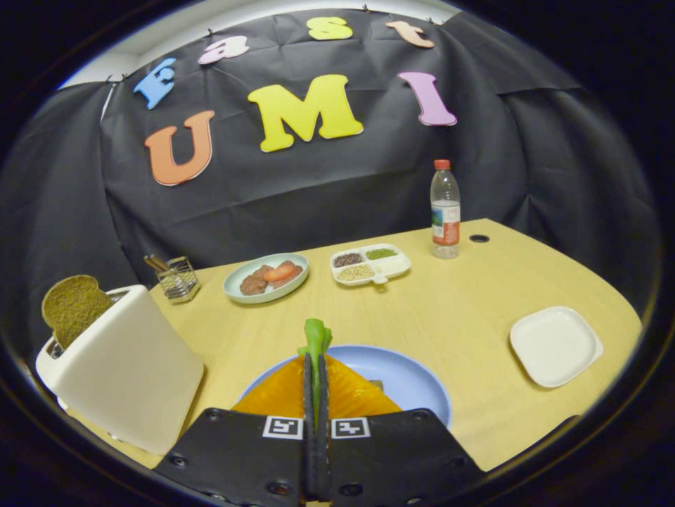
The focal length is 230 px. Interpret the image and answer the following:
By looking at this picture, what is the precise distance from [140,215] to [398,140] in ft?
3.469

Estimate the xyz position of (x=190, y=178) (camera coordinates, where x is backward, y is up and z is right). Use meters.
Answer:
(-0.661, 0.322, -0.534)

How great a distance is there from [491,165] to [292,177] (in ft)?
2.645

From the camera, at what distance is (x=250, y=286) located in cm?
47.1

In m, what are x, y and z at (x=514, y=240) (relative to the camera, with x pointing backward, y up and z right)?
(-0.464, 0.043, 0.475)

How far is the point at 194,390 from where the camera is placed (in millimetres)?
181

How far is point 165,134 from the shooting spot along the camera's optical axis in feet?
1.866

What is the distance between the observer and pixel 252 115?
61.2cm

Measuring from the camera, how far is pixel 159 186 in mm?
642

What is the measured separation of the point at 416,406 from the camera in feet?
0.488

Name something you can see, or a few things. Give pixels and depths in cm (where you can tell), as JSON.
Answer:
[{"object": "orange slice", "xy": [353, 393], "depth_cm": 8.8}, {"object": "wooden table", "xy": [467, 303], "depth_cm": 31.0}, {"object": "white square tray", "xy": [554, 346]}, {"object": "pale green dish", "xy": [266, 278], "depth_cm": 49.0}, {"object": "white toaster", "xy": [126, 367]}, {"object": "leafy greens", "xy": [316, 336]}]

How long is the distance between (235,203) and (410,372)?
76.0 cm

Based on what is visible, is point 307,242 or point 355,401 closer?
point 355,401

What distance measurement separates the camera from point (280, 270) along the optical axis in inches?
19.98

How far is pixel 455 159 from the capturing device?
71.6 centimetres

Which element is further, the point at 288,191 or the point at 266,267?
the point at 288,191

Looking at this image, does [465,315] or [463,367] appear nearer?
[463,367]

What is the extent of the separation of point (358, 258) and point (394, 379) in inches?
14.08
